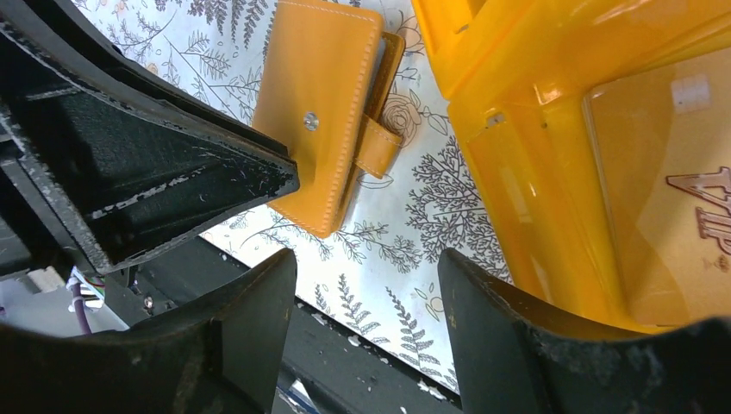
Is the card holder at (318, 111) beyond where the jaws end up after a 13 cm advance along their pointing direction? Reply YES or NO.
NO
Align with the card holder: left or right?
left
